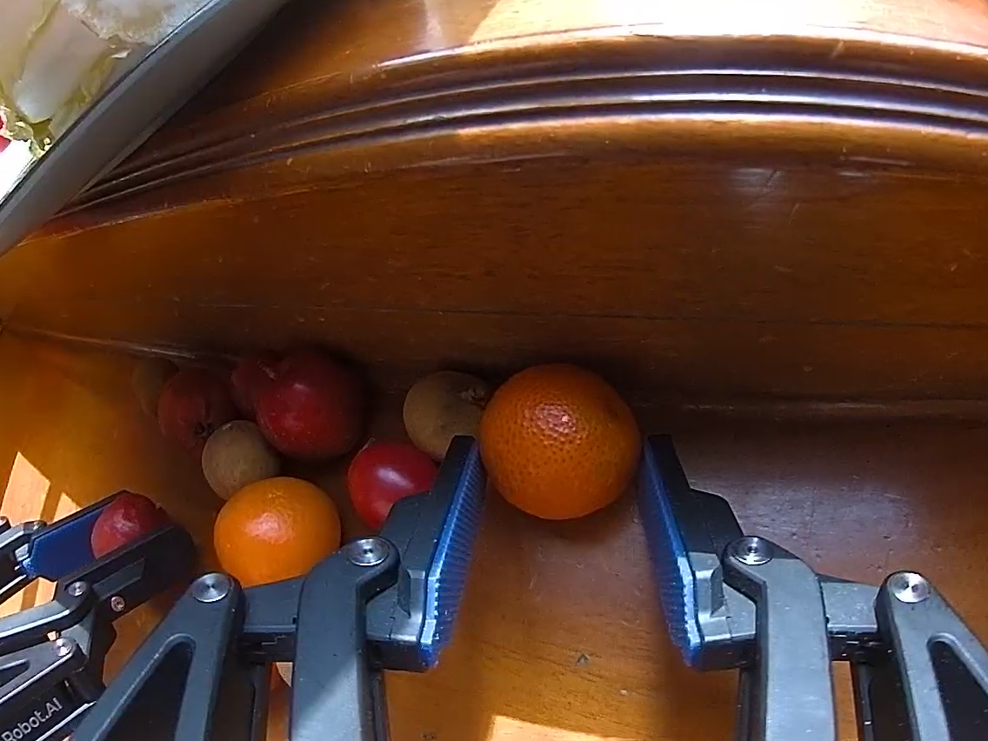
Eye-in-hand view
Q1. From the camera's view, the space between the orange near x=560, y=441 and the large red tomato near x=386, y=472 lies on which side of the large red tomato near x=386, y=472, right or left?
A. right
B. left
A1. A

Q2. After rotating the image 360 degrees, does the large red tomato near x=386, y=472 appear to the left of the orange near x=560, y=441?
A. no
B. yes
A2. B

